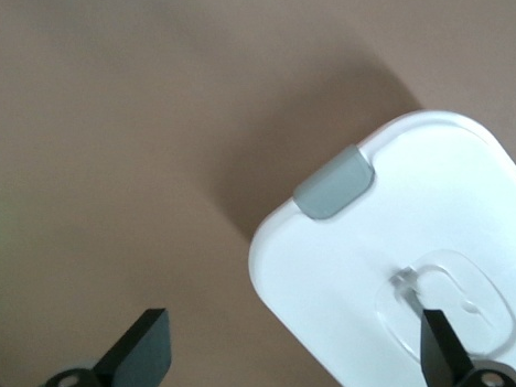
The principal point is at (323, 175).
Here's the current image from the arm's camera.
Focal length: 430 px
1. where's the grey clip relative to the fingertips? xyz in cm, axes x right, y down, z forward
(1.9, -5.6, 17.2)
2. If the gripper had to move its fingertip point to the closed white lid, what x, y, z displacement in cm along the camera axes (x right, y down, z forward) would that be?
(11.6, -1.1, 18.9)
